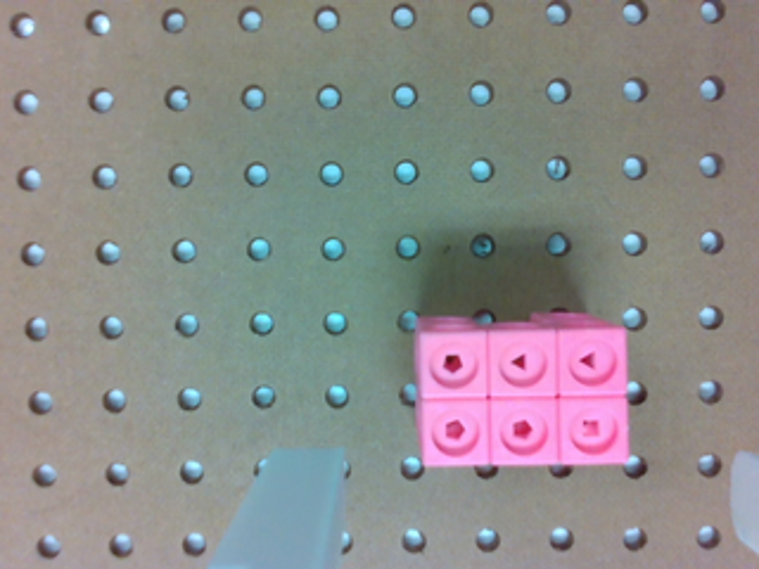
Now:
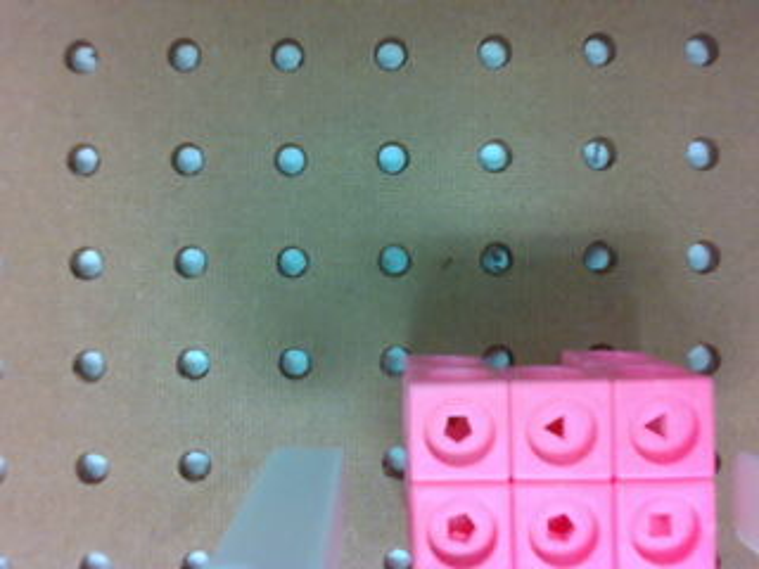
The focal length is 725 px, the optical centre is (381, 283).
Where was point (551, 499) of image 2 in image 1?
[515, 409]
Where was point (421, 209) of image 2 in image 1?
[427, 210]
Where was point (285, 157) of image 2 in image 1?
[327, 172]
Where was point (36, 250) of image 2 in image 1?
[147, 241]
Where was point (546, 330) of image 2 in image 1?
[519, 298]
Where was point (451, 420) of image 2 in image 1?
[448, 358]
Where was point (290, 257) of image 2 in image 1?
[331, 245]
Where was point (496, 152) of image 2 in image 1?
[483, 167]
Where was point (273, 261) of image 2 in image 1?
[319, 249]
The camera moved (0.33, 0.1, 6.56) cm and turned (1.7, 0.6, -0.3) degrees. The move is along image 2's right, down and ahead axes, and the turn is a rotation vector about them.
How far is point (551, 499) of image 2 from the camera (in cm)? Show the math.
Match in image 1: (515, 409)
Lens distortion: small
Corrected for the turn = (515, 409) rotated by (-1.7, -0.6, 0.3) degrees = (507, 432)
Disparity in y = 432 − 499 = -67 px
Pixels from centre = 432 − 283 = 149 px
Depth = (focal length × move down − pixels from centre × move ahead) / disparity = (725 × 0.1 − 149 × 6.56) / (-67) = (72.5 − 977.44) / (-67) = -904.94 / (-67) = 13.5 cm
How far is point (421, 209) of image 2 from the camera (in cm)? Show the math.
Match in image 1: (427, 210)
Lens distortion: small
Corrected for the turn = (427, 210) rotated by (-1.7, -0.6, 0.3) degrees = (420, 232)
Disparity in y = 232 − 209 = 23 px
Pixels from centre = 232 − 283 = -51 px
Depth = (focal length × move down − pixels from centre × move ahead) / disparity = (725 × 0.1 − (-51) × 6.56) / 23 = (72.5 − (-334.56)) / 23 = 407.06 / 23 = 17.7 cm
